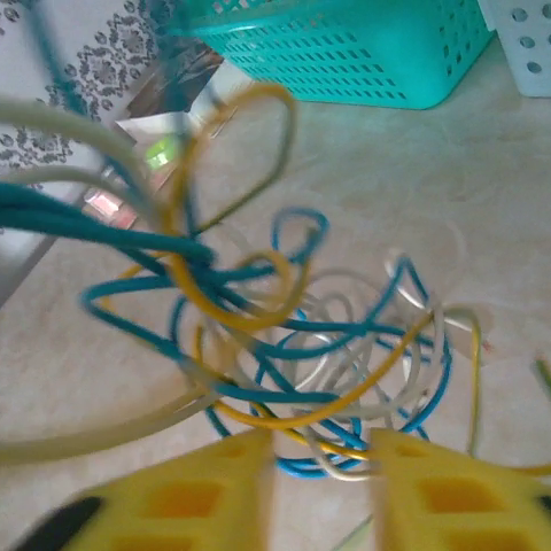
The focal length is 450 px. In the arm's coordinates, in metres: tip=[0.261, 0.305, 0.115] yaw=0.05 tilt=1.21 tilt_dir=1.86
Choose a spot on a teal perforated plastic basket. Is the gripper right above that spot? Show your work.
Teal perforated plastic basket: at (367, 52)
Spot straight below the gripper: (473, 532)
Offset right in the picture ≈ 0.013 m (as if seen from straight overhead; perspective puts the point's pixel left of the landing spot)
Offset up in the picture ≈ 0.232 m
Picture right, in the arm's axes = (cos(yaw), sin(yaw)) = (cos(0.05), sin(0.05)) = (0.999, 0.050)
Picture up, in the arm's axes = (-sin(yaw), cos(yaw)) = (-0.050, 0.999)
Move = offset right × picture right + offset up × picture up = 0.013 × (0.999, 0.050) + 0.232 × (-0.050, 0.999) = (0.001, 0.232) m
Target = tip + move = (0.261, 0.305) + (0.001, 0.232) = (0.262, 0.537) m
Length of the move = √(0.001² + 0.232²) = 0.232 m
Lined up (within 0.02 m)? 0.232 ≥ 0.02, so no
